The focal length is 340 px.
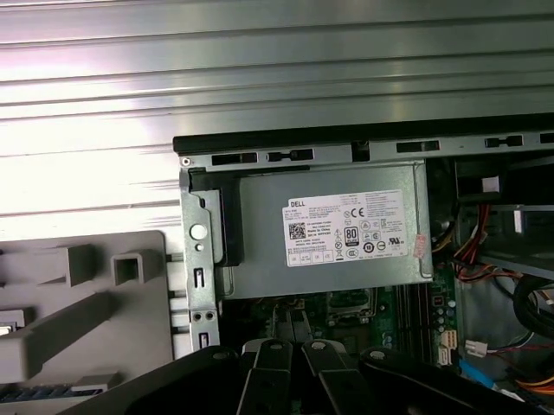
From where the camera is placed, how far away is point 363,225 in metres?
0.218

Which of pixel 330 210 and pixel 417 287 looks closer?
pixel 330 210

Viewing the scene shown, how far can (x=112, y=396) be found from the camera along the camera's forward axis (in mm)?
81

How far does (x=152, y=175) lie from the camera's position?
371mm

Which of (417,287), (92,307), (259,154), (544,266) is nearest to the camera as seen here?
(259,154)

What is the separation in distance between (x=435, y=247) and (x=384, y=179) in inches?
5.55

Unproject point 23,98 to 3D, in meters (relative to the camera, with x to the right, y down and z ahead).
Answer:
(-0.272, -0.126, 0.366)

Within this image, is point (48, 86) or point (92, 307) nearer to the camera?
point (92, 307)

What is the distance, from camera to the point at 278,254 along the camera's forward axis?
0.217 metres

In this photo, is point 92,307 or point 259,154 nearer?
point 259,154

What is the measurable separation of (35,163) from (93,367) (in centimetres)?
22.9

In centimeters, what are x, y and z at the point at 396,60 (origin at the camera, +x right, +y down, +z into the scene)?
(13.4, -16.9, 37.6)

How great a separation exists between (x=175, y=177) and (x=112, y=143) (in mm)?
77

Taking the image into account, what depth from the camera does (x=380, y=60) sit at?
1.232 ft

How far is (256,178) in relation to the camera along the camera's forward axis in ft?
0.705

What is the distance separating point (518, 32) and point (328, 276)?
0.377 m

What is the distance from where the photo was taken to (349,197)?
21.8 cm

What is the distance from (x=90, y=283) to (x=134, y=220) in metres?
0.082

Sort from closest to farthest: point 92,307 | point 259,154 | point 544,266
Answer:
point 259,154, point 544,266, point 92,307

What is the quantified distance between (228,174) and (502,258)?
273 mm

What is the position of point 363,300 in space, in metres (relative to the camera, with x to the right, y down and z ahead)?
(0.092, 0.090, 0.356)

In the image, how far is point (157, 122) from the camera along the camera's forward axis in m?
0.370

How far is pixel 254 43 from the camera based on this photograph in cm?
37.2
